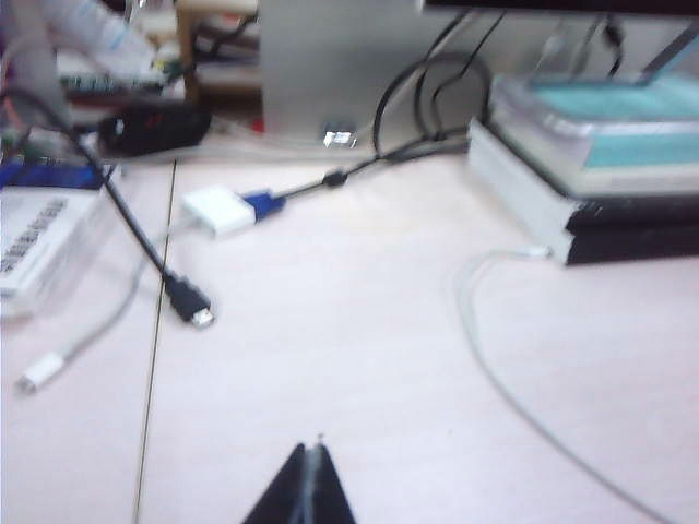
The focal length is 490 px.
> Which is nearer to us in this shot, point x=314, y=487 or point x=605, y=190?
The closer one is point x=314, y=487.
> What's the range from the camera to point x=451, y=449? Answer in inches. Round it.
It's about 10 inches away.
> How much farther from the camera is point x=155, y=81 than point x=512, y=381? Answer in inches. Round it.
9 inches more distance.
